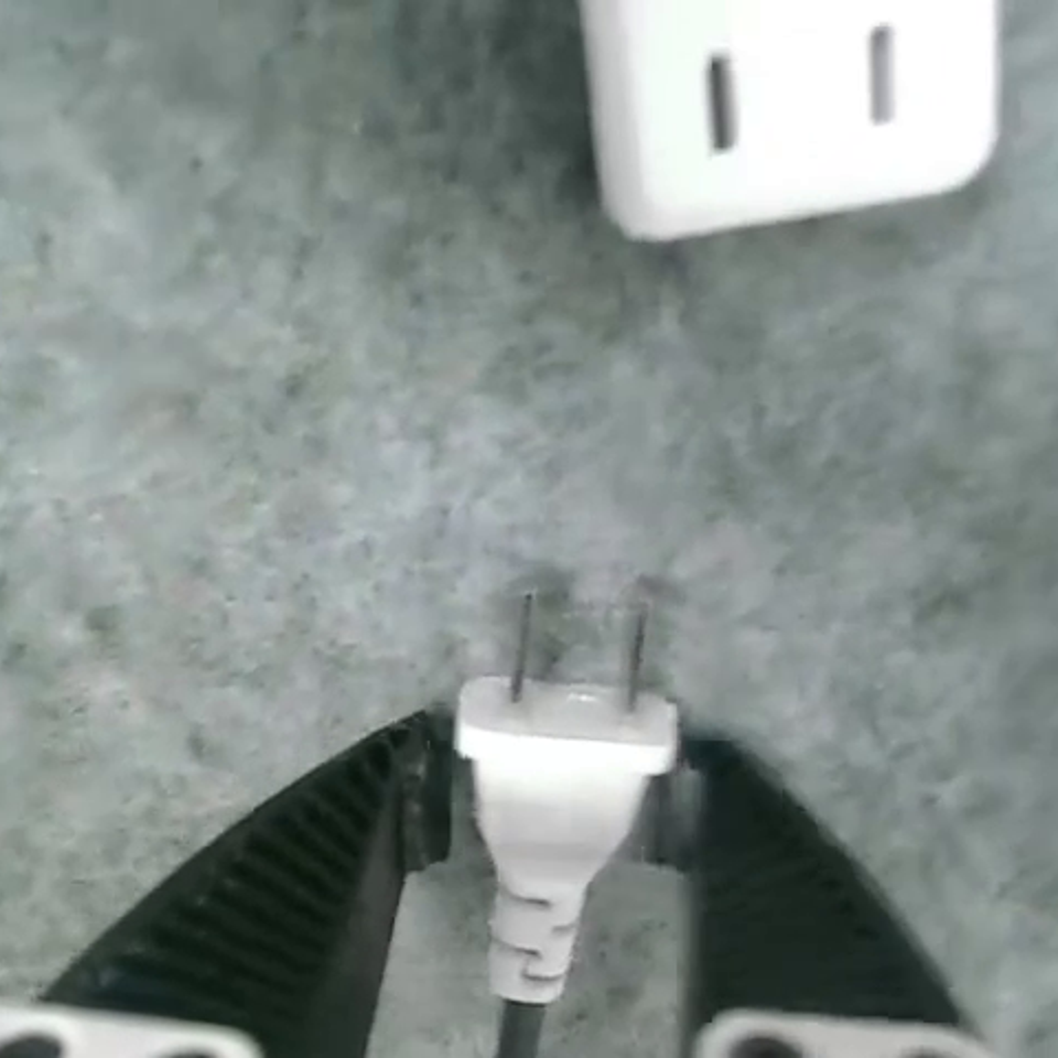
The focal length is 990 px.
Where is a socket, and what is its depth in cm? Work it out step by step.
Location: (792, 111)
Endpoints: (591, 121), (999, 121)
Apparent span = 999 - 591 = 408 px
True span: about 3.0 cm
Depth = focal length * true span / apparent span = 990 * 3.0 / 408 = 7.3 cm
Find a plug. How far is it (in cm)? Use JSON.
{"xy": [563, 812], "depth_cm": 11.0}
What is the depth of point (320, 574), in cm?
11.6
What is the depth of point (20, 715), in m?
0.126
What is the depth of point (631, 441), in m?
0.106
